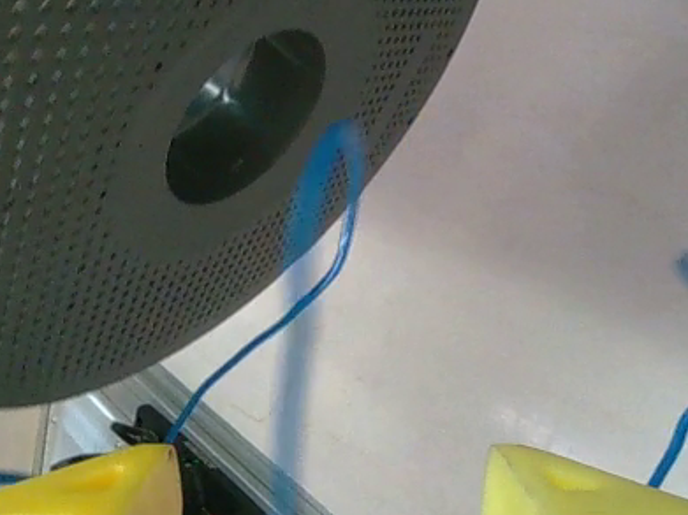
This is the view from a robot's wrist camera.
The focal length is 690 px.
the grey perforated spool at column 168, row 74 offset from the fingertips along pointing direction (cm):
6.8
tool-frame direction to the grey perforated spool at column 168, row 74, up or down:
up
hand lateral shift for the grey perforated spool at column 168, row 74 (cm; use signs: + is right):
-3.3
